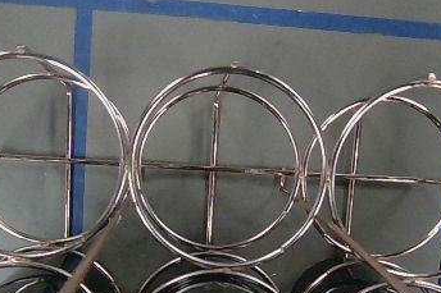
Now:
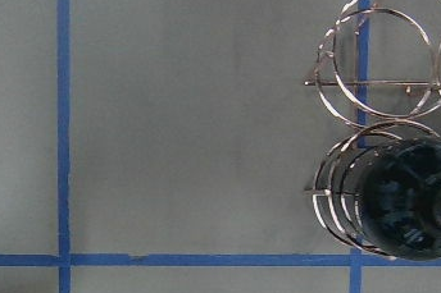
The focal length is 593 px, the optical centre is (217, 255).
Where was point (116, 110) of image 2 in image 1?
out of view
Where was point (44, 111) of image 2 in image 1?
out of view
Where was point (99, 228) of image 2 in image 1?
out of view
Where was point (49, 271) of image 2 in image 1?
out of view
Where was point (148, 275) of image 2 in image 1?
out of view
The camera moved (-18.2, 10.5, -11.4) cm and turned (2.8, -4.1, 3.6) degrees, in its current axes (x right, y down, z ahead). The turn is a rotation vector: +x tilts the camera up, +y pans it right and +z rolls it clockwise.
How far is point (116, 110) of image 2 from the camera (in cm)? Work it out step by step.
Same point in image 1: out of view, so can't triangulate
Depth ≈ 48.9 cm
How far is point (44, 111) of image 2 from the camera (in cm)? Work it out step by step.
Same point in image 1: out of view, so can't triangulate
Depth ≈ 48.9 cm
